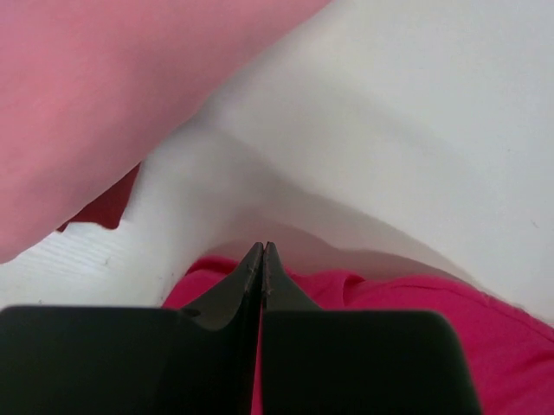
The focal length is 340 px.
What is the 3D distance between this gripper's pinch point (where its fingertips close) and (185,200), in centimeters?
7.2

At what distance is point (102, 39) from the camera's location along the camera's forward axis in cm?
11.3

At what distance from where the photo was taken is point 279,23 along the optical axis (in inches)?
5.59

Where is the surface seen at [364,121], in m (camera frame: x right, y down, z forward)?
(0.055, -0.056, 0.213)

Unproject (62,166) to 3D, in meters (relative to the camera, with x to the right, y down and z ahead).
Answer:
(-0.080, -0.016, 0.125)

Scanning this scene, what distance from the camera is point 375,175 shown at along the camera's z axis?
0.226m

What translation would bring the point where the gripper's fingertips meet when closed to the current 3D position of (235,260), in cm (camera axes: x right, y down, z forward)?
(-2.0, 1.5, 6.9)

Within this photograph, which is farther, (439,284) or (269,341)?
(439,284)

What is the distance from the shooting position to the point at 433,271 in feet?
0.867

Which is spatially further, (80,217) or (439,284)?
(439,284)

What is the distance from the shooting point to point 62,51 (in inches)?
4.36

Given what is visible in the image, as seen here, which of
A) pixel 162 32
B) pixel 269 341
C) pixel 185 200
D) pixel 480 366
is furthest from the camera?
pixel 480 366

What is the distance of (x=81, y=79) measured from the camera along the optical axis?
11.4 cm

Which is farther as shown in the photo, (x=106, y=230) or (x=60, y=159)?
(x=106, y=230)

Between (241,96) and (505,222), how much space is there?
9.03 inches

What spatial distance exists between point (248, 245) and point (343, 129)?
9.4cm

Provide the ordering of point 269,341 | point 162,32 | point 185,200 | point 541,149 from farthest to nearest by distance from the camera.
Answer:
point 541,149
point 185,200
point 162,32
point 269,341

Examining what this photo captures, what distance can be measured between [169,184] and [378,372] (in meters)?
0.181

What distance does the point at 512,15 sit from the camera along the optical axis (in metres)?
0.217

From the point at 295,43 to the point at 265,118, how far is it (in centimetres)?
4.4

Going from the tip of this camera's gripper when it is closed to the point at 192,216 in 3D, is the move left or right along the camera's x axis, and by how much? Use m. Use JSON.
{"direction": "left", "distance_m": 0.044}

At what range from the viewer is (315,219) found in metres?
0.224

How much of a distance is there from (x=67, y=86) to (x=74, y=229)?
0.331 ft

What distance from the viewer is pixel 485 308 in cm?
28.8

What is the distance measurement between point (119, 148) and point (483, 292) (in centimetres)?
29.7

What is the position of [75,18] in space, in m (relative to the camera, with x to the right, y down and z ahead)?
(-0.065, -0.062, 0.109)

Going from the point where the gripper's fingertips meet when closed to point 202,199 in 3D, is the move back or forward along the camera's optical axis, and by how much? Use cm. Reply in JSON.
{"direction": "forward", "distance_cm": 5.2}
